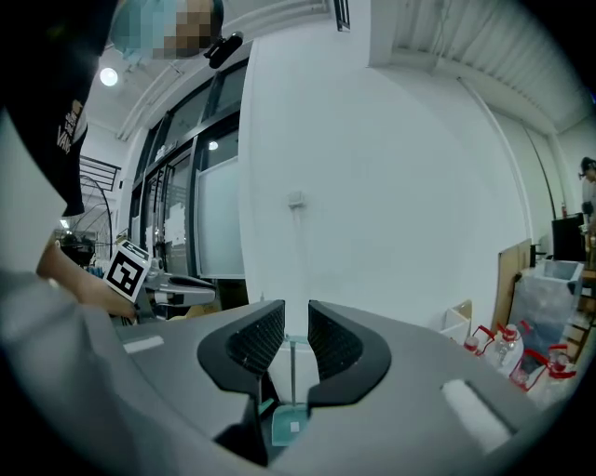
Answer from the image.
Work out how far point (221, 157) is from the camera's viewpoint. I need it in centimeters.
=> 140.2
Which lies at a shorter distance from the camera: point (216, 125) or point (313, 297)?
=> point (313, 297)
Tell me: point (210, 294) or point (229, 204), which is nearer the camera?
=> point (210, 294)
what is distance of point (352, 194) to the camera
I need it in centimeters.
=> 69.2
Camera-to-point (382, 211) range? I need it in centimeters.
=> 64.9
